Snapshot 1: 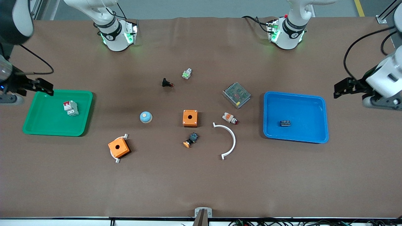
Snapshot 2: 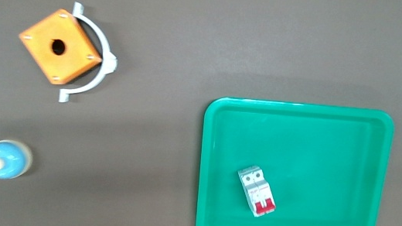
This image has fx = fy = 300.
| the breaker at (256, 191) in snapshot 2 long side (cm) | 8.2 |
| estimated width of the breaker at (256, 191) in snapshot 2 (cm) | 3.9 |
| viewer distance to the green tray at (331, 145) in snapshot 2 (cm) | 53.6 |
